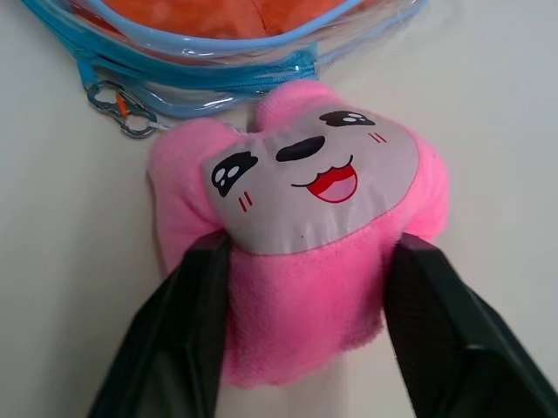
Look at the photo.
Straight-line distance, point x=323, y=317 to the small carabiner at x=123, y=109: 5.0 in.
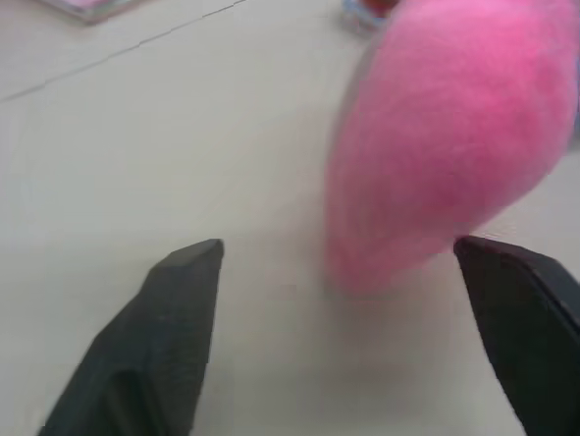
Straight-line distance, point x=453, y=170 to point x=541, y=294: 1.0 in.
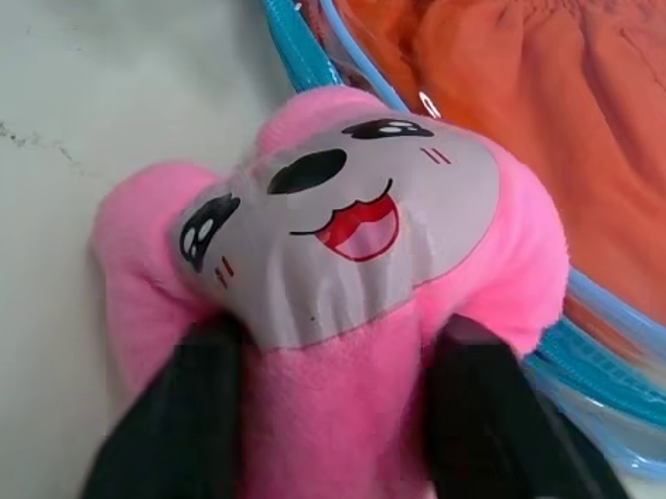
Straight-line distance, point x=440, y=447 to the pink plush at x=330, y=364: 0.7 in.
